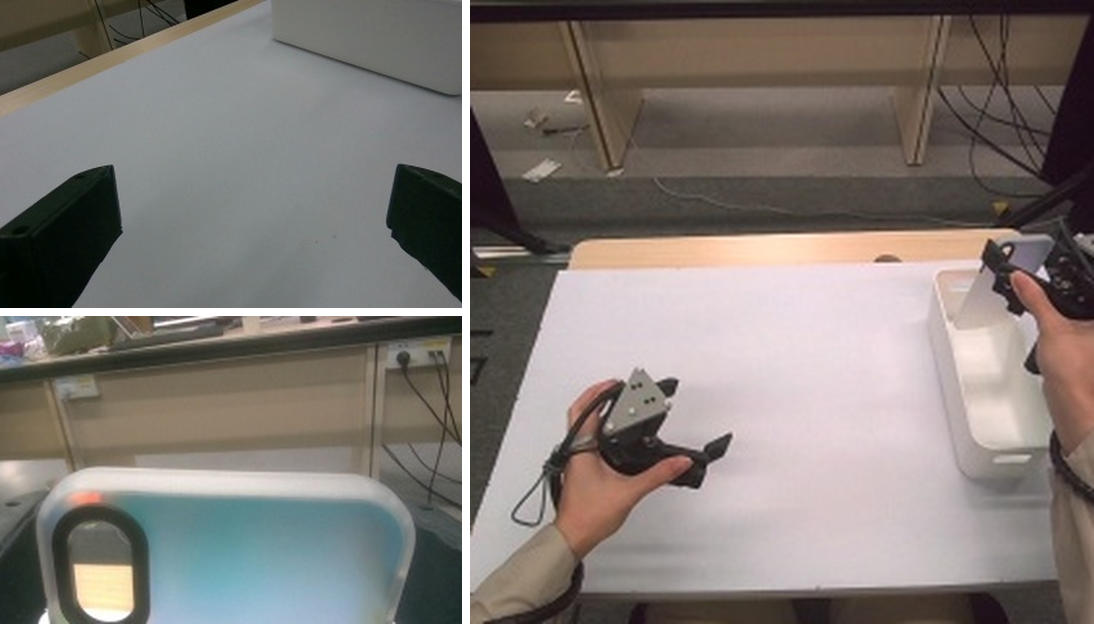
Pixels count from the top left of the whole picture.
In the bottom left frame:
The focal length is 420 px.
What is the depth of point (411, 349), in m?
1.30
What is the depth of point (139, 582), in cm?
8.2
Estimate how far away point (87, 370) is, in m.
1.55
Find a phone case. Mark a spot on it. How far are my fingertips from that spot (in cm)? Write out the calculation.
Where the fingertips would meet: at (206, 510), depth ~ 11.2 cm
Phone case: at (227, 601), depth ~ 8.3 cm
Forward = object depth - fingertip depth = 8.3 - 11.2 = -2.9 cm
Right of the fingertips ~ 0.2 cm
Down from the fingertips ~ 1.6 cm
Total distance = sqrt(forward**2 + right**2 + down**2) = sqrt((-2.9)**2 + 0.2**2 + 1.6**2) = 3.3 cm
